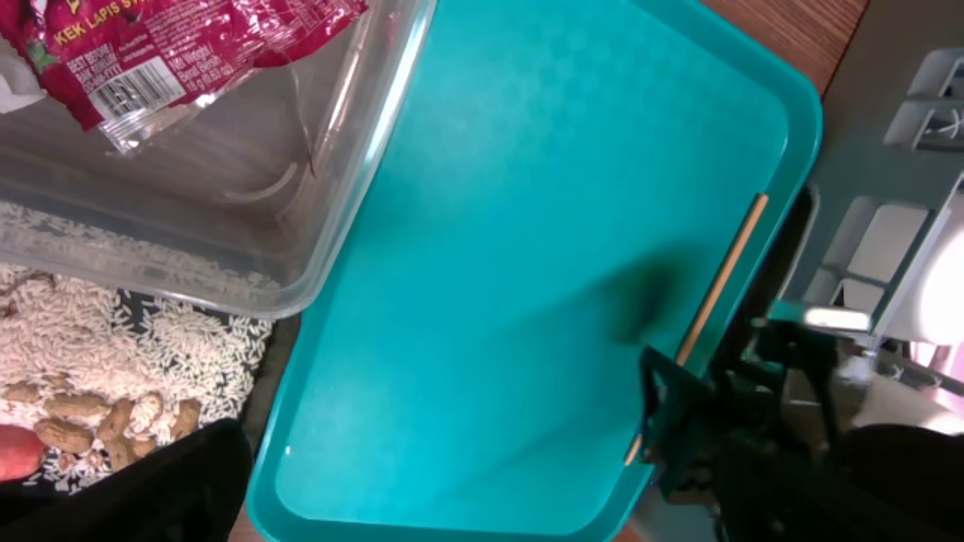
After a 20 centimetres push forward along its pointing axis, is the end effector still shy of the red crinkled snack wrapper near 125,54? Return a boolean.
false
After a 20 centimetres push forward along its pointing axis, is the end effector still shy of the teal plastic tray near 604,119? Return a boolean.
true
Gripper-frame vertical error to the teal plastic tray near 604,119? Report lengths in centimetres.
up by 2.3 centimetres
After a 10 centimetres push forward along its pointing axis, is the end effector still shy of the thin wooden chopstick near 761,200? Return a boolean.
true
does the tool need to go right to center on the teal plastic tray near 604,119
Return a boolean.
true
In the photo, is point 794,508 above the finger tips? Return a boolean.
false
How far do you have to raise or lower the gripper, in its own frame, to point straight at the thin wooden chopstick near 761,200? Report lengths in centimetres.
down by 3.9 centimetres
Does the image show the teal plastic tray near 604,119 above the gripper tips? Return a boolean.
true
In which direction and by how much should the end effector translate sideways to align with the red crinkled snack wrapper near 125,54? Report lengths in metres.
left by 0.144 metres
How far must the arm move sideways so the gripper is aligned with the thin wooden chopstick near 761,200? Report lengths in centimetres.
right by 20.8 centimetres
